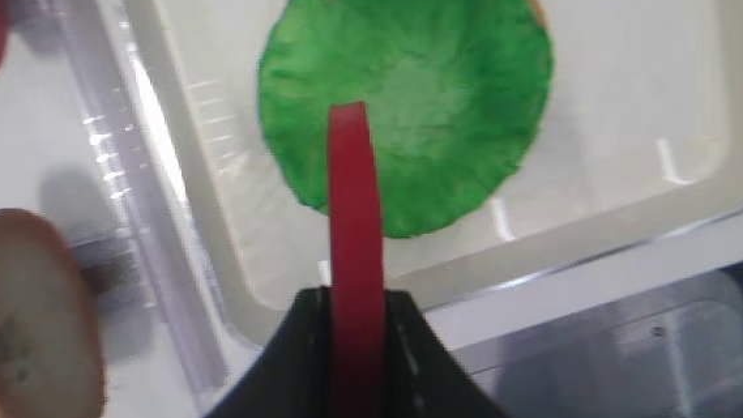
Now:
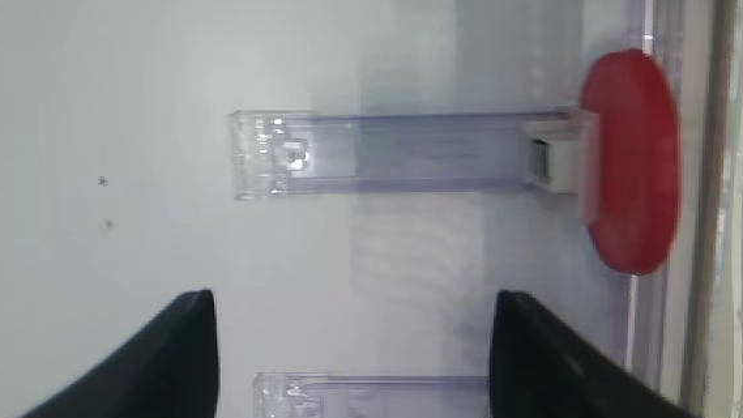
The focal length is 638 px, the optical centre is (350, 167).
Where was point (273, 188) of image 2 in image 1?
out of view
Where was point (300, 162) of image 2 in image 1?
out of view
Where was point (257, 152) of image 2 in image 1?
out of view
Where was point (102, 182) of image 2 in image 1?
out of view
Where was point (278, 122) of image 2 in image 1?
out of view
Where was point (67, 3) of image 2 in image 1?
out of view
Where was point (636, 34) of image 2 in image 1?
out of view
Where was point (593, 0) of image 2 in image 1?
out of view
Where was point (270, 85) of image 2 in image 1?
out of view
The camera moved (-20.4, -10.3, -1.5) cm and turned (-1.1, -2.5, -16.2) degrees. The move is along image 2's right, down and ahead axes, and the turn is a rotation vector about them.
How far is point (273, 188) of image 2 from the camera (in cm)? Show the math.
Match in image 1: out of view, so can't triangulate
Depth ≈ 28.9 cm
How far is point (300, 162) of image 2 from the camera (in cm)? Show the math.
Match in image 1: out of view, so can't triangulate
Depth ≈ 28.6 cm
